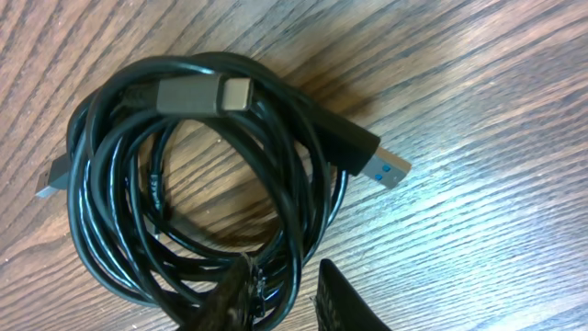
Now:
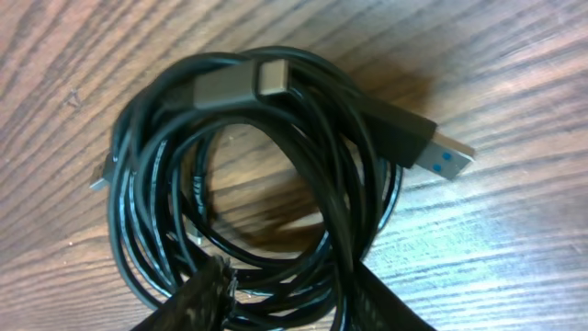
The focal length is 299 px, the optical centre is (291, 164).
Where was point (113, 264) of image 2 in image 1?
[52, 271]
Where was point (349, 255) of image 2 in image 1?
on the gripper
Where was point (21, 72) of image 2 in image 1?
out of view
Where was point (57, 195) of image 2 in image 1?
out of view
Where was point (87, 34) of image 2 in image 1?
out of view
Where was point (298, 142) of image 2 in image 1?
moved
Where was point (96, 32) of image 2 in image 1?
out of view
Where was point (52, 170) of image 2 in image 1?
out of view
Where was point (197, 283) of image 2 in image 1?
on the gripper
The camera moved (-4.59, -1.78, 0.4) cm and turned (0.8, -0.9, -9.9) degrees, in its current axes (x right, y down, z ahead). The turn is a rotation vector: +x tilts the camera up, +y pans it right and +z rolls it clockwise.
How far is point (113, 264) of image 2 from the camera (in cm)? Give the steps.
Match in image 1: (52, 271)
Lens distortion: small
Without the rotation = (52, 271) rotated by (-0.8, 0.9, 9.9) degrees = (44, 232)
Disparity in x = 44 - 113 = -69 px
Pixels from centre = 44 - 291 = -247 px
Depth = (focal length × move right - pixels from centre × move ahead) / disparity = (299 × (-4.59) - (-247) × 0.4) / (-69) = (-1372.41 - (-98.8)) / (-69) = -1273.61 / (-69) = 18.5 cm
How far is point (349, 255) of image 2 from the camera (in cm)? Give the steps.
Match in image 1: it moves with the camera, so can't triangulate
Depth by eye ≈ 8.5 cm
